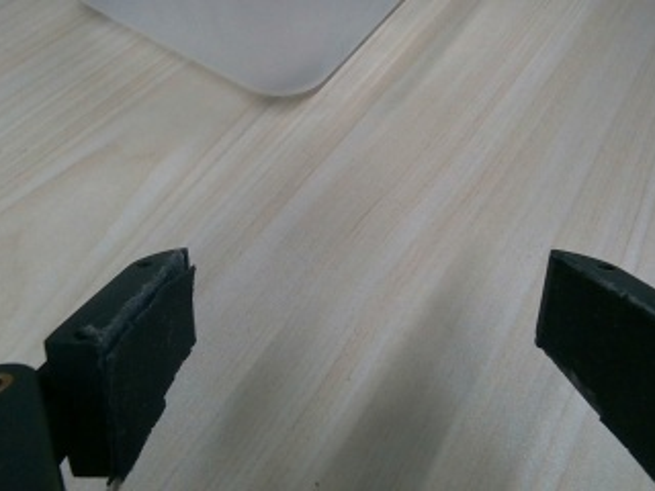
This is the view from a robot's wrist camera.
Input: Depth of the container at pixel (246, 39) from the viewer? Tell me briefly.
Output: About 18.8 centimetres.
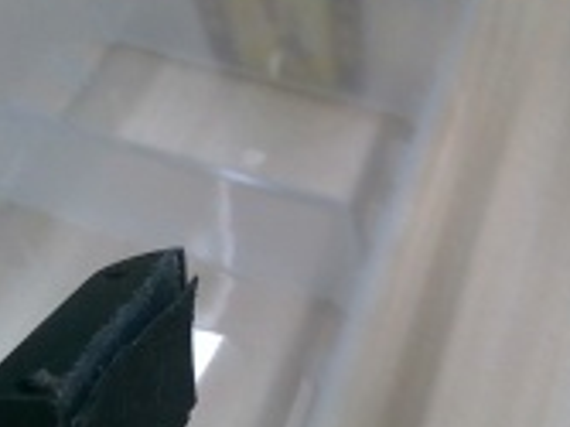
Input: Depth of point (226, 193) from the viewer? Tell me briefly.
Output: About 19.2 centimetres.
